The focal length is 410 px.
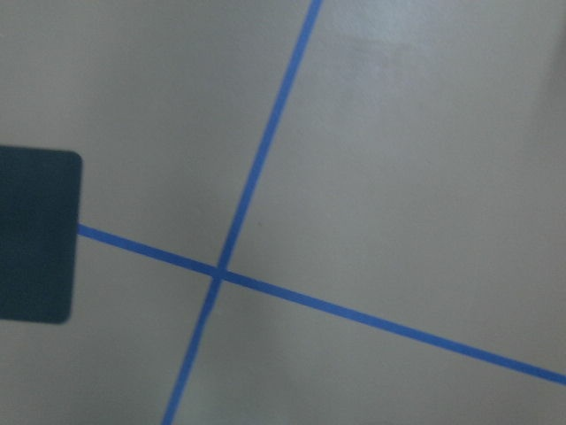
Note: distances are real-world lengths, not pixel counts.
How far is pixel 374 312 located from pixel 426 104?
0.685 ft

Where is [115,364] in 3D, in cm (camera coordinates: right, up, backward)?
(-16.2, -14.8, -39.4)

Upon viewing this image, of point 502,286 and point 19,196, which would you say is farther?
point 502,286

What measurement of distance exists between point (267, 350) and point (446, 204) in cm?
22.6

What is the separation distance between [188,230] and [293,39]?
0.677ft

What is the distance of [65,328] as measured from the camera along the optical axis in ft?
1.281

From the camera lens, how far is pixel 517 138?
39.9 centimetres

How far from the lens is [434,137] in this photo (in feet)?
1.297

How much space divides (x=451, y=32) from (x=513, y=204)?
17.8 centimetres

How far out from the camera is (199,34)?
38.1 centimetres

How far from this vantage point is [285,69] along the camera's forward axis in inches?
15.20

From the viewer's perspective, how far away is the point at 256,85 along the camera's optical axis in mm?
386

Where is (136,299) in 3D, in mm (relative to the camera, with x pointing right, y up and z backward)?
(-141, -85, -392)

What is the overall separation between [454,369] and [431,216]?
0.157m

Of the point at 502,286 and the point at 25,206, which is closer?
the point at 25,206

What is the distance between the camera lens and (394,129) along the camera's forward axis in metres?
0.393

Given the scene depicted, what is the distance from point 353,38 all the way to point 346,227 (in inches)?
7.07

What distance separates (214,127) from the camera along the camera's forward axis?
38.6 cm

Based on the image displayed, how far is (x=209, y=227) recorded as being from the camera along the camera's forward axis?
1.284 feet

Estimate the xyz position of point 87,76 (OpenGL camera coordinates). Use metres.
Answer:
(-0.182, 0.125, -0.379)
